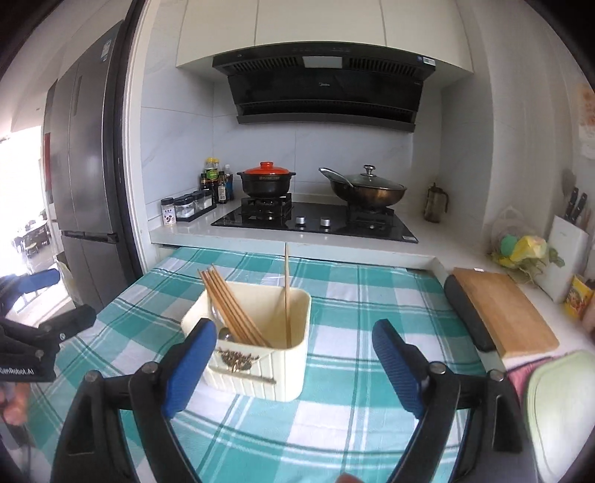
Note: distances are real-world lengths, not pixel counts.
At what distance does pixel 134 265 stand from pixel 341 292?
2.673ft

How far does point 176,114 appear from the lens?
78.2cm

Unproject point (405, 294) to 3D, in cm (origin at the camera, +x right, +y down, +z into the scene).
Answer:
(29.1, 9.8, 53.7)

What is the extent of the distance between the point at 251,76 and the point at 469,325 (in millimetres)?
1186

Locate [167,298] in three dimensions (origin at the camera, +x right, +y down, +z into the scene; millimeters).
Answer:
(-316, 104, 505)

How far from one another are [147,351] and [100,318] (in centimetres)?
20.2

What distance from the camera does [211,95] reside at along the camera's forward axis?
39.25 inches

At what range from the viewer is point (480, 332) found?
0.32m

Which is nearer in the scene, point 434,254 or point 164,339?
point 164,339

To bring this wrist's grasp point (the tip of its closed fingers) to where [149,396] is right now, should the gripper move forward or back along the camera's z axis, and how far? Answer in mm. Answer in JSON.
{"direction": "back", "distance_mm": 74}

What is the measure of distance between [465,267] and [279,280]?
555 mm

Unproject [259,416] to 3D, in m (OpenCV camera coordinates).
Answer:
(-0.048, 0.227, 0.264)

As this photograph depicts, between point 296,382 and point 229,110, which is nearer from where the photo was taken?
point 296,382

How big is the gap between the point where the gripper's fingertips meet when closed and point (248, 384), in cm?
21.2

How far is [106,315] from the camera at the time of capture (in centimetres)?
41.1

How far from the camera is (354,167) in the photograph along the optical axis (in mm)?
1085

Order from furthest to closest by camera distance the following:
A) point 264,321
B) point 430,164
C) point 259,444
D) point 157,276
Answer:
point 430,164
point 157,276
point 264,321
point 259,444

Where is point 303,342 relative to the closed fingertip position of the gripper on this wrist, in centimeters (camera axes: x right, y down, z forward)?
(1.1, 6.1, 12.0)

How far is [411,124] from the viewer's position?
0.85 m

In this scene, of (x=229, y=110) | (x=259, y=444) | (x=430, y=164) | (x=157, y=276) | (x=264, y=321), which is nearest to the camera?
(x=259, y=444)

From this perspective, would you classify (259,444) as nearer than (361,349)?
Yes

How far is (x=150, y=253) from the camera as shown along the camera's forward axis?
31.41 inches

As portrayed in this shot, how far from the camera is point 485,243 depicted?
619mm

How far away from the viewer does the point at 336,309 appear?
490 millimetres

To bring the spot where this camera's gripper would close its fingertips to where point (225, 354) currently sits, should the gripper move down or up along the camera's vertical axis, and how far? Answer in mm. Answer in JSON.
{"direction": "down", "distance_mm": 81}

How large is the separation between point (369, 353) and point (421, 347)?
0.365 feet

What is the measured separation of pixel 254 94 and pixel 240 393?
1.13 m
